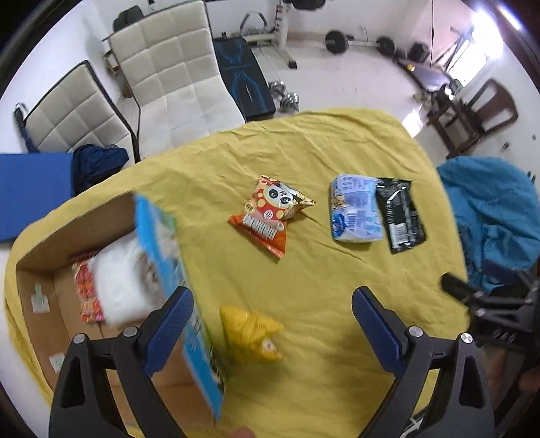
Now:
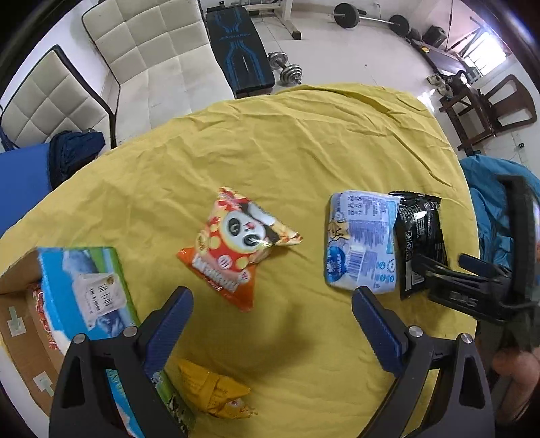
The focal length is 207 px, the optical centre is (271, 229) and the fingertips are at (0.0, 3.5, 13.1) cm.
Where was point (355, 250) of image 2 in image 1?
[350, 212]
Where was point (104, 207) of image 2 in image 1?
[167, 187]
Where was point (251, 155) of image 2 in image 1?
[277, 156]
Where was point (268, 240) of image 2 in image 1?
[295, 200]
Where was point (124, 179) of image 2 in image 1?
[186, 168]
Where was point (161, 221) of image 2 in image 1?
[216, 197]
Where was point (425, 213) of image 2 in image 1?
[398, 190]
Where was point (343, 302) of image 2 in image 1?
[346, 253]
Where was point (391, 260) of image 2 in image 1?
[375, 216]
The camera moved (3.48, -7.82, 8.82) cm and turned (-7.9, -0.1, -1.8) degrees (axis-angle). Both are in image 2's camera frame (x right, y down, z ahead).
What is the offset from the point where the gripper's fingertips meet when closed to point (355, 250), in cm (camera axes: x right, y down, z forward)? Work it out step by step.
In image 1: (350, 212)
Lens distortion: small
Without the rotation = (350, 212) rotated by (7.9, 0.1, 1.8) degrees = (353, 185)
Parallax in y = 185 - 250 = -65 px
Pixels from centre = 185 - 229 = -44 px
Depth = (focal length · move down - pixels from centre · move ahead) / parallax = (207 · (-7.82) - (-44) · 8.82) / (-65) = (-1618.74 - (-388.08)) / (-65) = -1230.66 / (-65) = 18.9 cm
Right of the camera ≈ 8.2 cm
Down from the camera ≈ 2.1 cm
Offset = (right, down, depth) - fingertips = (8.2, 2.1, 18.9) - (0.0, 3.5, 13.1) = (8.2, -1.4, 5.8) cm
Between the fingers? no
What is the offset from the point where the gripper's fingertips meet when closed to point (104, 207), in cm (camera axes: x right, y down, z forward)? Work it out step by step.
In image 1: (167, 187)
Lens distortion: too large to triangulate
Estimated depth ≈ 17.3 cm
Right of the camera ≈ -18.5 cm
Down from the camera ≈ -2.4 cm
Offset = (right, down, depth) - fingertips = (-18.5, -2.4, 17.3) - (0.0, 3.5, 13.1) = (-18.5, -5.9, 4.2) cm
Between the fingers? no
